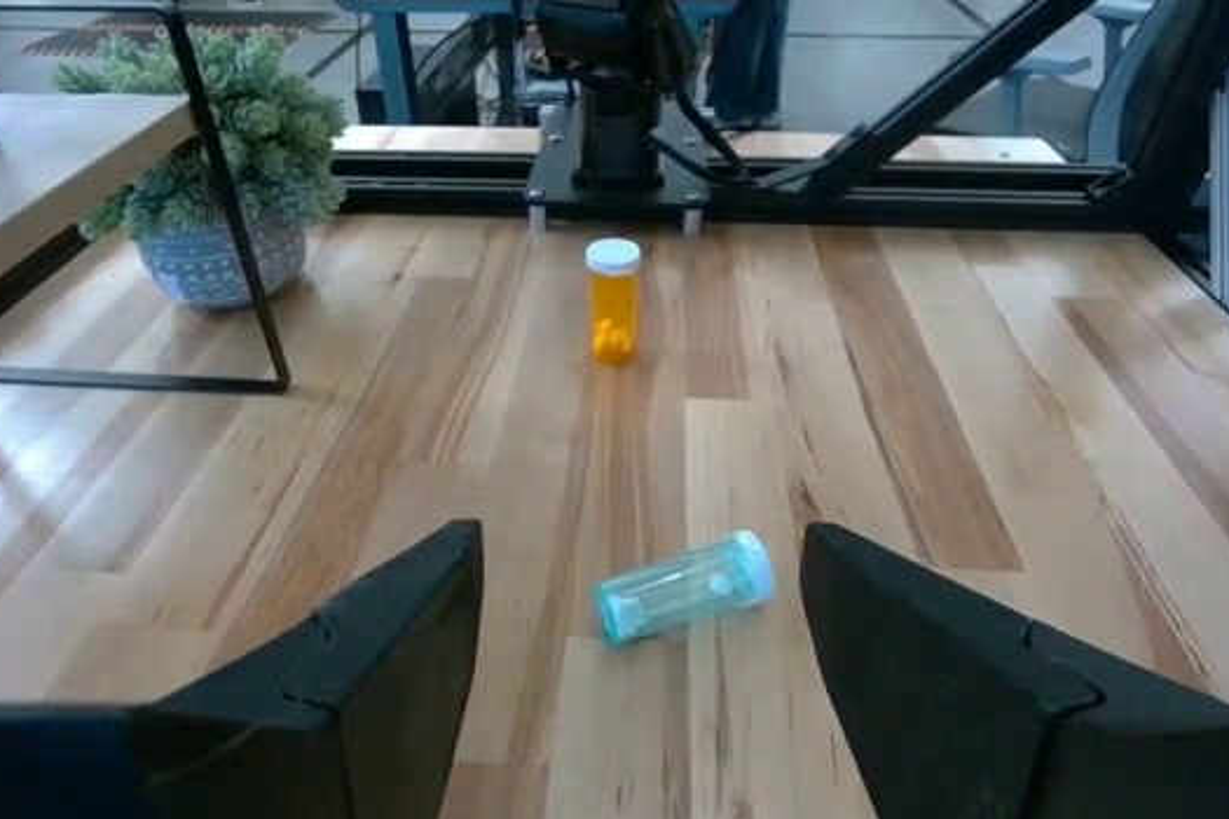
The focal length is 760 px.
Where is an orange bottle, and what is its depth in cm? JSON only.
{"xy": [616, 293], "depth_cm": 38.2}
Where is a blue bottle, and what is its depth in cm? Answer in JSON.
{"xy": [684, 593], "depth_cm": 27.4}
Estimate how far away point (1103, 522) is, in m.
0.315
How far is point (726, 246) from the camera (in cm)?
51.1
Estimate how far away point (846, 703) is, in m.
0.093
